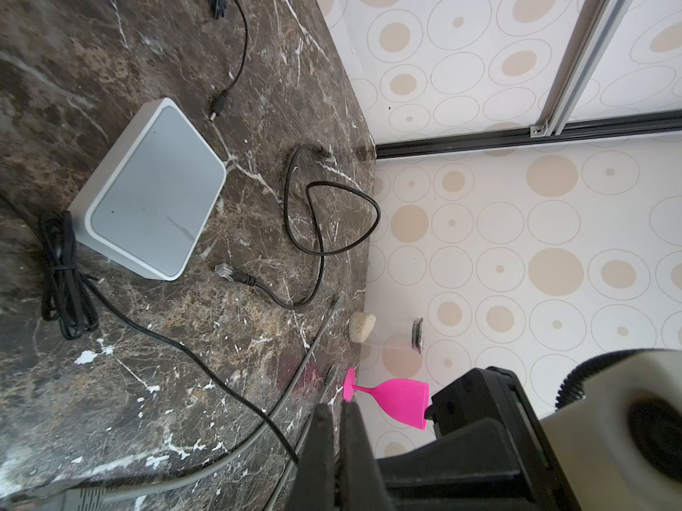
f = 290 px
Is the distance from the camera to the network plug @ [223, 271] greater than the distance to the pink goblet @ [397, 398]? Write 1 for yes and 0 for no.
0

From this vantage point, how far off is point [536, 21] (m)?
0.495

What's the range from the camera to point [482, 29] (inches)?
20.3

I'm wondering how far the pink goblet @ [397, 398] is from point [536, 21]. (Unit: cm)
67.9

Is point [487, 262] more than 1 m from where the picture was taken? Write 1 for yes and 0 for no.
0

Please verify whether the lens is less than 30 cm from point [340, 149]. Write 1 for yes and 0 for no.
0

